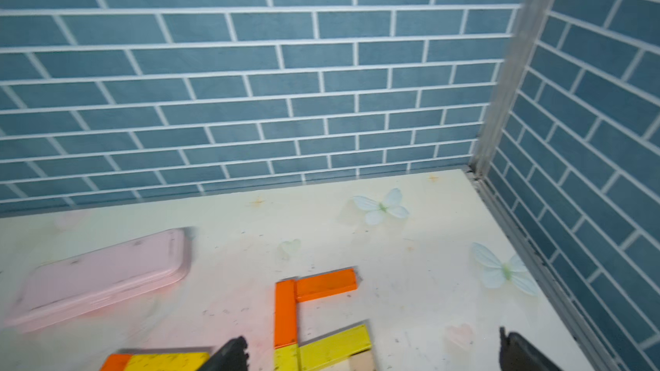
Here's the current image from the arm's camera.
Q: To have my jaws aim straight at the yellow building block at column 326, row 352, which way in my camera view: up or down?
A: down
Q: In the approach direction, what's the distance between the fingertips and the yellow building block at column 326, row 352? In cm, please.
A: 15.3
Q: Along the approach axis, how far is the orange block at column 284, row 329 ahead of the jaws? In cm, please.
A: 17.5
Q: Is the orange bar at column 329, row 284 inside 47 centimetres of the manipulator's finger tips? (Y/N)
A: Y.
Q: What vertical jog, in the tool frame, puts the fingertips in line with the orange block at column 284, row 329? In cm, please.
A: 21.5 down
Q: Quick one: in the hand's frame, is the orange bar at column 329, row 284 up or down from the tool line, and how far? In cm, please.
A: 20.0 down
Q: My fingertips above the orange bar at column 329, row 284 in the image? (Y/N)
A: N.
